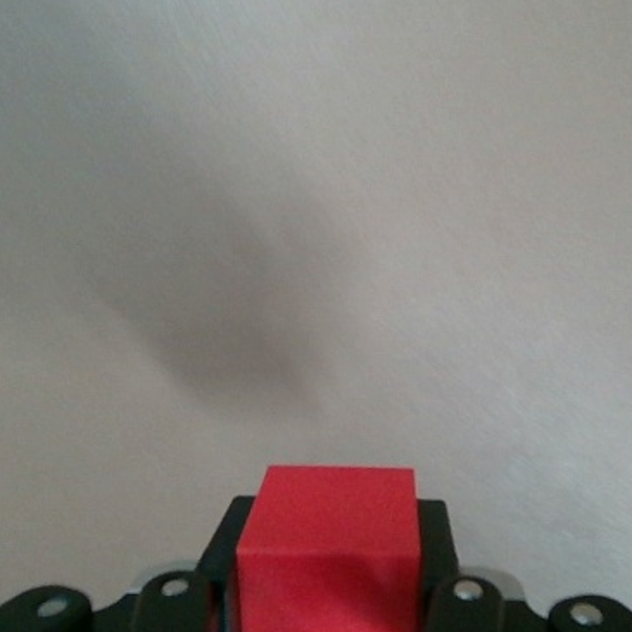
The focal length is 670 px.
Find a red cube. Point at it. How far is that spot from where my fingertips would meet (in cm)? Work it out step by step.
Where the fingertips would meet: pixel (337, 566), depth ≈ 16.4 cm
Red cube: pixel (330, 543), depth ≈ 13.0 cm
Forward = object depth - fingertip depth = 13.0 - 16.4 = -3.4 cm
Right of the fingertips ≈ 0.1 cm
Down from the fingertips ≈ -1.7 cm
Total distance = sqrt(forward^2 + right^2 + down^2) = sqrt((-3.4)^2 + 0.1^2 + (-1.7)^2) = 3.8 cm
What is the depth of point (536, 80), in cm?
21.5
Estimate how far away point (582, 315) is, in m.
0.228
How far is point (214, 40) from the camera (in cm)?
20.8
